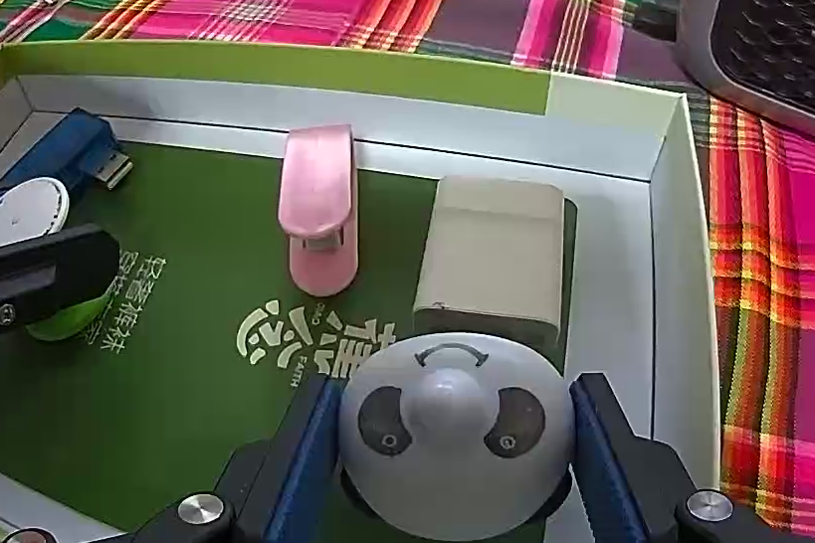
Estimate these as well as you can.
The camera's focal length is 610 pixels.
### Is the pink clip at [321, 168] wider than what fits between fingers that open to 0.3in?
Yes.

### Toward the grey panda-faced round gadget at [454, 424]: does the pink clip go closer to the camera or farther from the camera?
closer

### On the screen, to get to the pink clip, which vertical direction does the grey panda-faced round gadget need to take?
up

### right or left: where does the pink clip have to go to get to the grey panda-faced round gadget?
right

